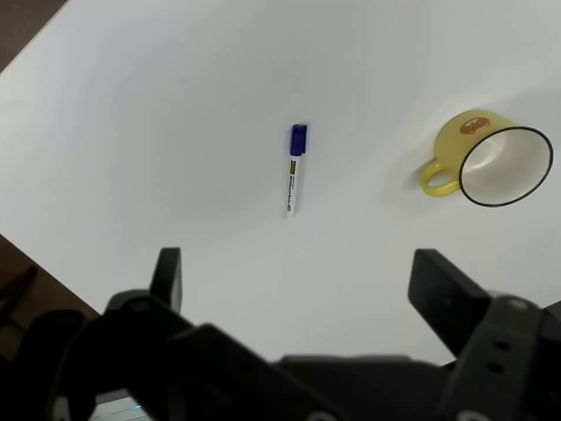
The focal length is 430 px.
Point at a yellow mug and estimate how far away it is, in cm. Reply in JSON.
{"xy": [492, 152], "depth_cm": 53.2}
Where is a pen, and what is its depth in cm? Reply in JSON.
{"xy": [298, 148], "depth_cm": 54.7}
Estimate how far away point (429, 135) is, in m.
0.544
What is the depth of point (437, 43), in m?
0.490
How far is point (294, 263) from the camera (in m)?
0.652
